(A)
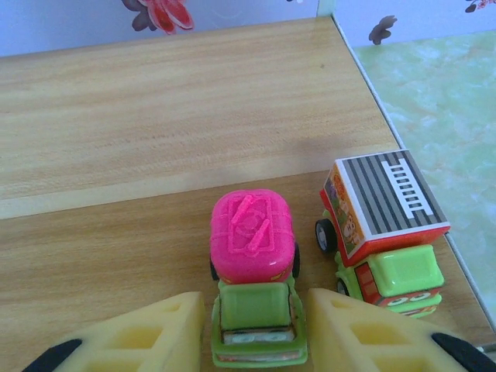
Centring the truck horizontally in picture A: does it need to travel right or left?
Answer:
left
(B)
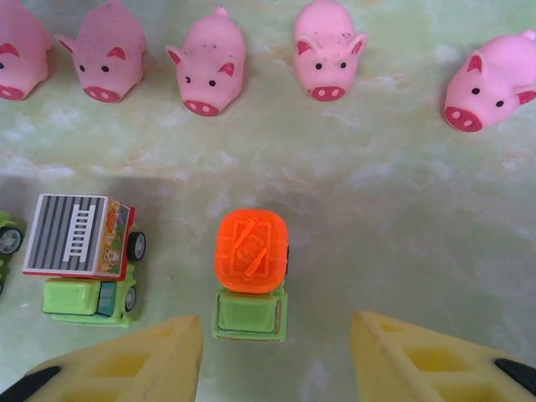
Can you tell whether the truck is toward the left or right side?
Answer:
left
